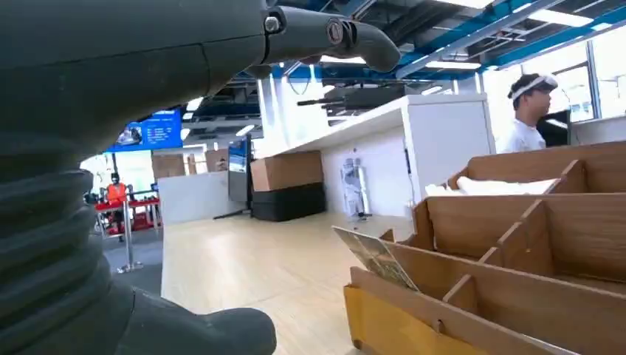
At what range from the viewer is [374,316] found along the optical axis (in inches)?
9.06

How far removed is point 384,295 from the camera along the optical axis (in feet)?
0.708

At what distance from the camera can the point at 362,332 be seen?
0.246m
